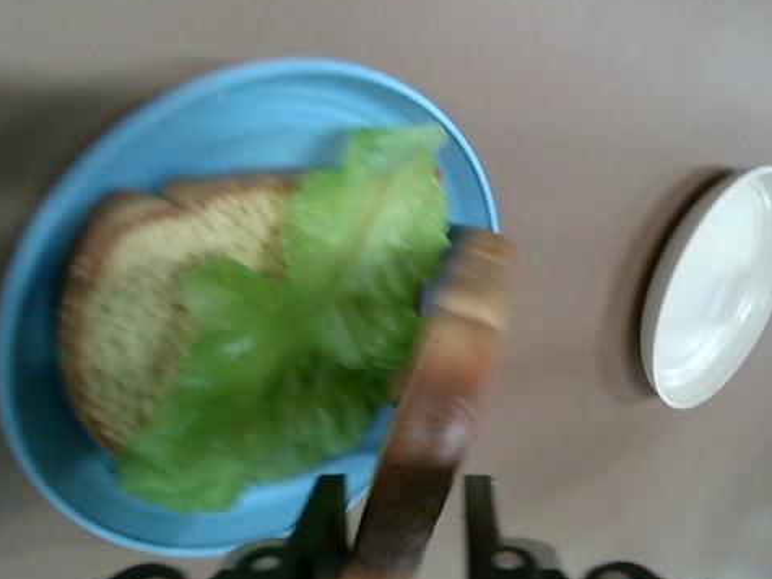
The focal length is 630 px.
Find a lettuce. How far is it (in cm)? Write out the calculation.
Location: (288, 366)
Edges: (227, 506), (368, 130)
Apparent size = sqrt((368 - 227)**2 + (506 - 130)**2) = 402 px
True size ~ 16.1 cm
Distance = focal length * true size / apparent size = 630 * 16.1 / 402 = 25.2 cm
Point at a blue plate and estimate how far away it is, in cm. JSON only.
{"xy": [281, 114], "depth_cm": 22.4}
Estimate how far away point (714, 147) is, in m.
0.440
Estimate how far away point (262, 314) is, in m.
0.228
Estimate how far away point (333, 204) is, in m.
0.239
